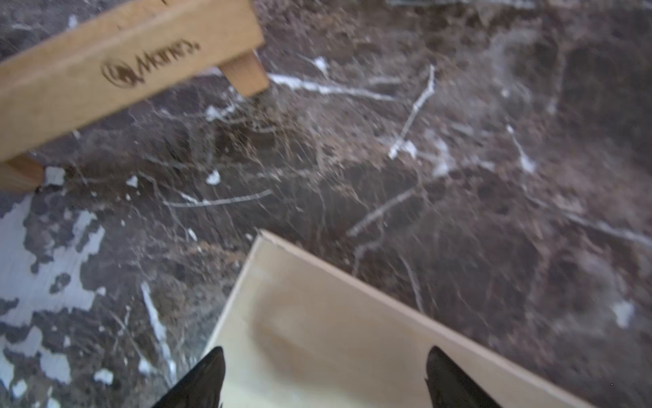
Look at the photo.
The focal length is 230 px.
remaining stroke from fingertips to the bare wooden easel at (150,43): 4 centimeters
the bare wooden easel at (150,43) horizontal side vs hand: left
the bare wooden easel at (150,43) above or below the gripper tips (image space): above
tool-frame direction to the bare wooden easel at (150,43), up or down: up
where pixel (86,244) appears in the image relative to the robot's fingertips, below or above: above
